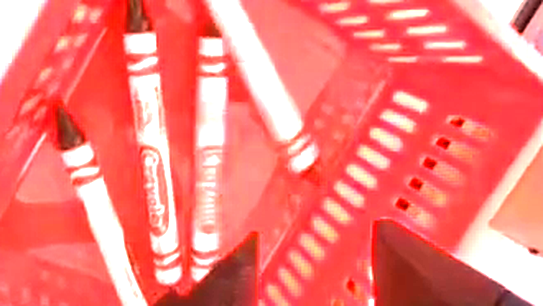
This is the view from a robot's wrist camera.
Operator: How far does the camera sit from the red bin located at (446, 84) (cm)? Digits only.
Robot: 15.6
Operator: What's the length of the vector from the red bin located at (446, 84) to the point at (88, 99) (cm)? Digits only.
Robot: 10.2
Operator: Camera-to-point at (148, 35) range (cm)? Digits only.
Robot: 13.6
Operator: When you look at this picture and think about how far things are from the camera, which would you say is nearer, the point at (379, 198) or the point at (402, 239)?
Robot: point at (402, 239)
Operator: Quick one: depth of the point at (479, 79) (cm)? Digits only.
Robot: 14.5
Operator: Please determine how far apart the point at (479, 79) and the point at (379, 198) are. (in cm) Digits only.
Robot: 4.4
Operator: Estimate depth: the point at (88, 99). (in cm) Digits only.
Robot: 14.4
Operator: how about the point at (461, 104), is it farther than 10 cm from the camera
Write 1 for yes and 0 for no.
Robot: 1
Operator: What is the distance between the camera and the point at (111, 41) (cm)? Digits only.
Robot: 14.3
